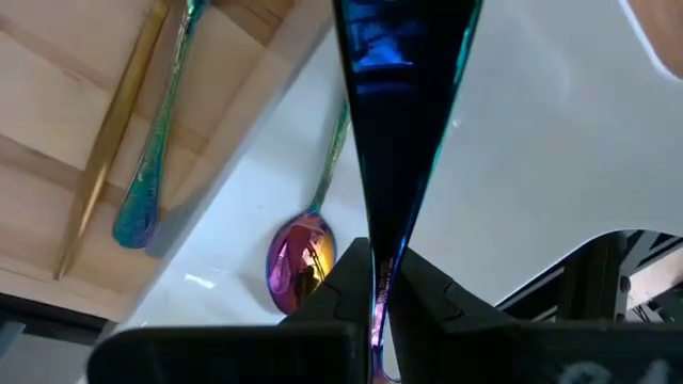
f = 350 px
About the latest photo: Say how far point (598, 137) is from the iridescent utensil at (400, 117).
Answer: roughly 15.9 cm
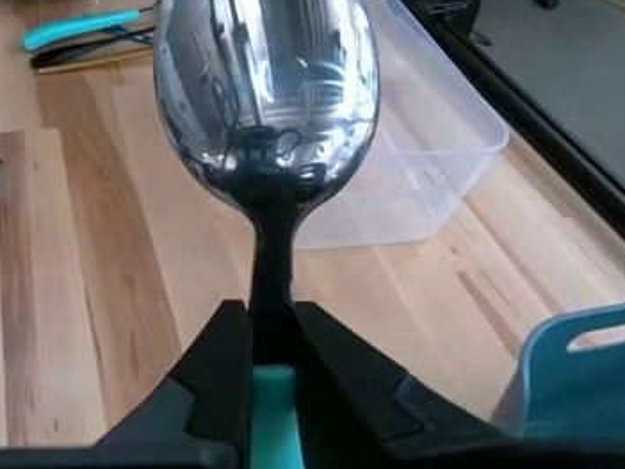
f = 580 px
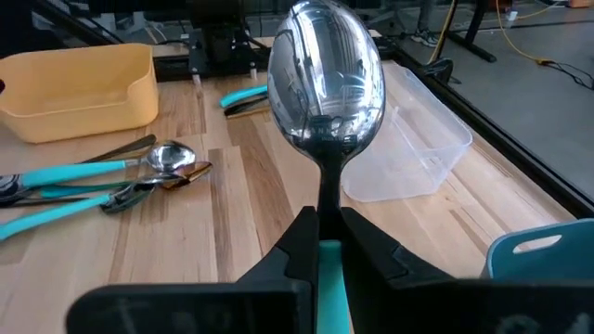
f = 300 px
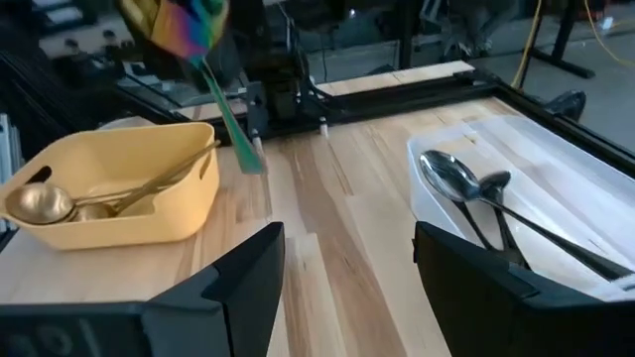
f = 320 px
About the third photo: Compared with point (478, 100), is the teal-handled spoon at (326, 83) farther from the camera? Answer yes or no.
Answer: no
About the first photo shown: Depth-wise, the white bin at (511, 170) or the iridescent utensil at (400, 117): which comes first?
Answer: the iridescent utensil
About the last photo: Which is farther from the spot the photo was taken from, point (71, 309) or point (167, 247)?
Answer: point (167, 247)
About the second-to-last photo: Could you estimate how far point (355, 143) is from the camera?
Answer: roughly 9.6 cm
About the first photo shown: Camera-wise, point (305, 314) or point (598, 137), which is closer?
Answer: point (305, 314)
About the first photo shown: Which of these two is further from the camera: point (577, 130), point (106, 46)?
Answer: point (577, 130)
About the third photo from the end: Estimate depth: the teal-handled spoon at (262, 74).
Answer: roughly 9.4 cm
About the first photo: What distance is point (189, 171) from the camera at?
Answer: roughly 15.1 cm
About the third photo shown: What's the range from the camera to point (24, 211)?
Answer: roughly 33.2 cm
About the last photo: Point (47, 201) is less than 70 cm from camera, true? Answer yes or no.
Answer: yes
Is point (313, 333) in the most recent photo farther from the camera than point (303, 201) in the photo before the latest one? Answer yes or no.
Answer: no
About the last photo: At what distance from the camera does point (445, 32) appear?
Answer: roughly 311.5 cm
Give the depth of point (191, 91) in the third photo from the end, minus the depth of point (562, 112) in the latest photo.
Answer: -36.2 cm
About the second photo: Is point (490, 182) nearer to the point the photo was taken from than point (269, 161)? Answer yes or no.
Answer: no
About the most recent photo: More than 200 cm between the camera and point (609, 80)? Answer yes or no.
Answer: yes
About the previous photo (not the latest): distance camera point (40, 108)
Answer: roughly 46.4 cm
